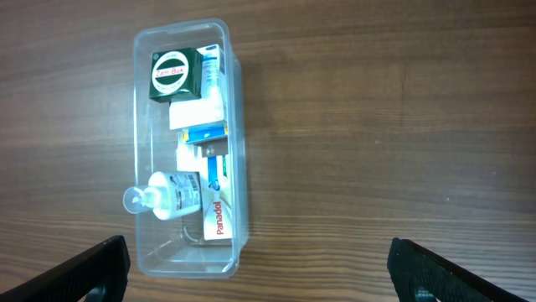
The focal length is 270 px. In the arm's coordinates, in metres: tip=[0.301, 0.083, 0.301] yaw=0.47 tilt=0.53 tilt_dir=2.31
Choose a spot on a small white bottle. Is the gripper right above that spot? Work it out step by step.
Small white bottle: pixel (170, 196)
Going straight down, the gripper lands at: (299, 190)
Error right in the picture ≈ -0.154 m
Error up in the picture ≈ -0.003 m
Picture right, in the arm's axes = (cos(yaw), sin(yaw)) = (cos(0.47), sin(0.47)) = (0.892, 0.453)
Picture up, in the arm's axes = (-sin(yaw), cos(yaw)) = (-0.453, 0.892)
Move = error right × picture right + error up × picture up = -0.154 × (0.892, 0.453) + (-0.003) × (-0.453, 0.892) = (-0.136, -0.072) m
Goal = tip + move = (0.301, 0.083) + (-0.136, -0.072) = (0.165, 0.011) m
Distance to move = √((-0.136)² + (-0.072)²) = 0.154 m
Lined up (within 0.02 m)? 0.154 ≥ 0.02, so no
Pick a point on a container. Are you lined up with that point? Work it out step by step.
Container: pixel (176, 254)
Going straight down, the gripper lands at: (299, 190)
Error right in the picture ≈ -0.172 m
Error up in the picture ≈ -0.090 m
Picture right, in the arm's axes = (cos(yaw), sin(yaw)) = (cos(0.47), sin(0.47)) = (0.892, 0.453)
Picture up, in the arm's axes = (-sin(yaw), cos(yaw)) = (-0.453, 0.892)
Move = error right × picture right + error up × picture up = -0.172 × (0.892, 0.453) + (-0.090) × (-0.453, 0.892) = (-0.113, -0.158) m
Goal = tip + move = (0.301, 0.083) + (-0.113, -0.158) = (0.188, -0.075) m
Distance to move = √((-0.113)² + (-0.158)²) = 0.194 m
Lined up (within 0.02 m)? 0.194 ≥ 0.02, so no
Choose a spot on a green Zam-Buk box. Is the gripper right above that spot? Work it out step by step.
Green Zam-Buk box: pixel (177, 64)
Going straight down, the gripper lands at: (299, 190)
Error right in the picture ≈ -0.148 m
Error up in the picture ≈ 0.164 m
Picture right, in the arm's axes = (cos(yaw), sin(yaw)) = (cos(0.47), sin(0.47)) = (0.892, 0.453)
Picture up, in the arm's axes = (-sin(yaw), cos(yaw)) = (-0.453, 0.892)
Move = error right × picture right + error up × picture up = -0.148 × (0.892, 0.453) + 0.164 × (-0.453, 0.892) = (-0.206, 0.079) m
Goal = tip + move = (0.301, 0.083) + (-0.206, 0.079) = (0.095, 0.162) m
Distance to move = √((-0.206)² + 0.079²) = 0.221 m
Lined up (within 0.02 m)? 0.221 ≥ 0.02, so no
